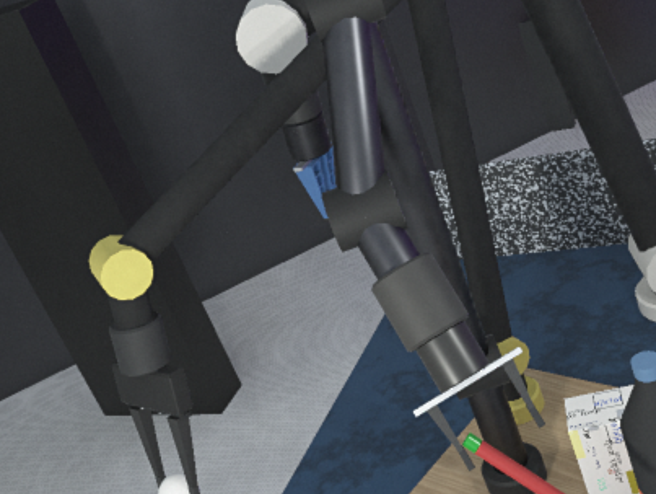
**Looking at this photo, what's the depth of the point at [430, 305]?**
approximately 0.92m

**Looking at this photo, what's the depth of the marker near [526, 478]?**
approximately 0.91m

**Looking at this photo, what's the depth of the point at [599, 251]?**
approximately 1.76m

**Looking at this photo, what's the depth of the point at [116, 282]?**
approximately 1.12m

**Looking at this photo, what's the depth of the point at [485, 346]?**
approximately 1.21m

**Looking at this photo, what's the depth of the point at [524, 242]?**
approximately 1.84m

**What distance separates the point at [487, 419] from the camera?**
approximately 1.26m

